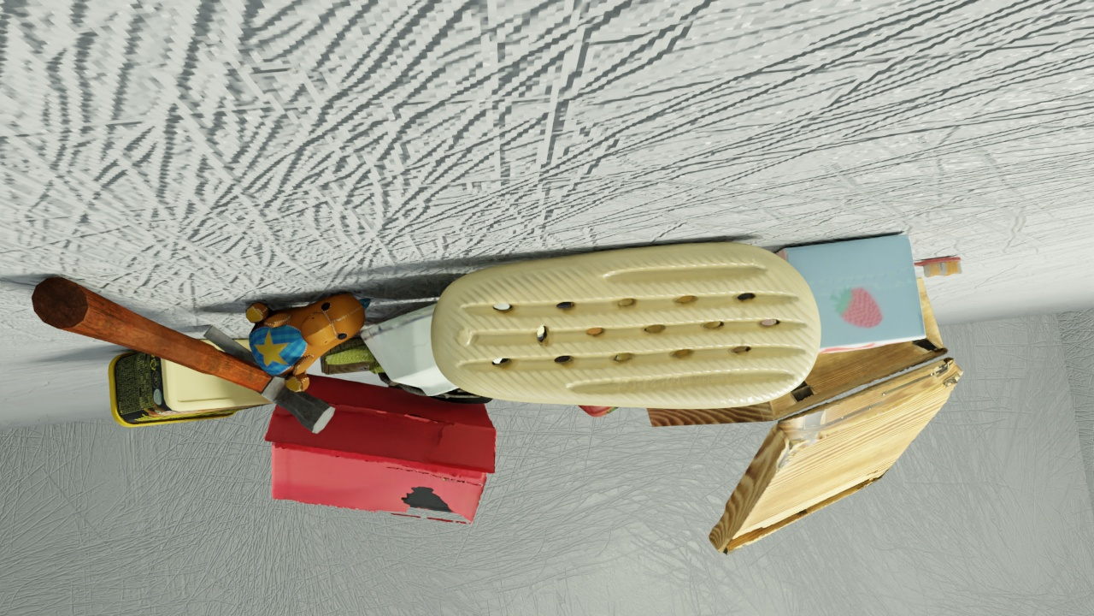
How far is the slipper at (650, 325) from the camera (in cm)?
52.9
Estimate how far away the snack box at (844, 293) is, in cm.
60.1
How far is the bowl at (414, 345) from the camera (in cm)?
57.5
